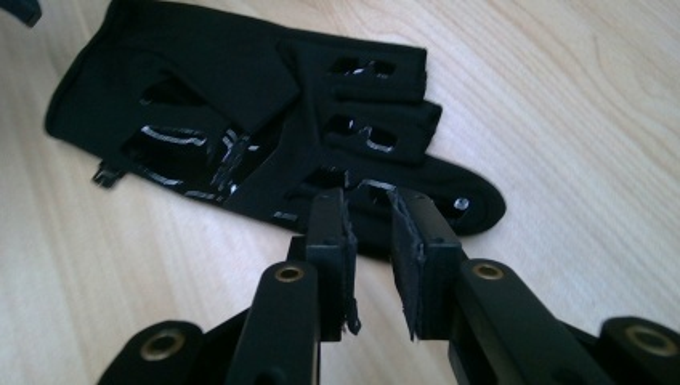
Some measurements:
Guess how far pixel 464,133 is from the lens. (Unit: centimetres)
Roughly 15.7 cm.
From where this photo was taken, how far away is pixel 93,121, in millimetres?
Roughly 171 mm.
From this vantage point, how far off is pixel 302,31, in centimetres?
Roughly 18.3 cm.
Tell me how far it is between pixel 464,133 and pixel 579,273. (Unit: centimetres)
Roughly 7.2 cm.
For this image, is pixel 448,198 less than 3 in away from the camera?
No.
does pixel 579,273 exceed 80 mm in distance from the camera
Yes.
